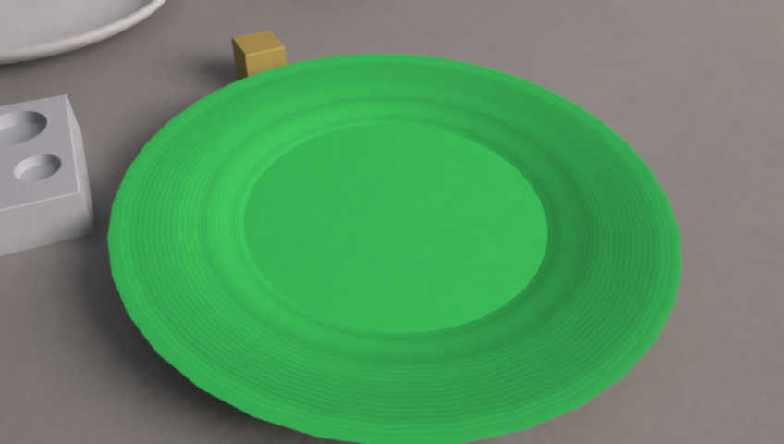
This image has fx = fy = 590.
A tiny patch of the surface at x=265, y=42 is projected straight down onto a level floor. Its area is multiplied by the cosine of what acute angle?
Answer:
0 degrees
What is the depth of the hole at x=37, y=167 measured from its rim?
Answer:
5 mm
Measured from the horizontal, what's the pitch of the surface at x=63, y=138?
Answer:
0 degrees
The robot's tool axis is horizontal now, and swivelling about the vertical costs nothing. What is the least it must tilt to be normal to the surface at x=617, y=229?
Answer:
75 degrees
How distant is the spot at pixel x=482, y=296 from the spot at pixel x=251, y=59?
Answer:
181 mm
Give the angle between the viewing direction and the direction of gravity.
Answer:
46 degrees
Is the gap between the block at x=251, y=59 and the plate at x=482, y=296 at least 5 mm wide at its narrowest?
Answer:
yep
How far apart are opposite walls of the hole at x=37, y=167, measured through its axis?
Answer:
18 mm
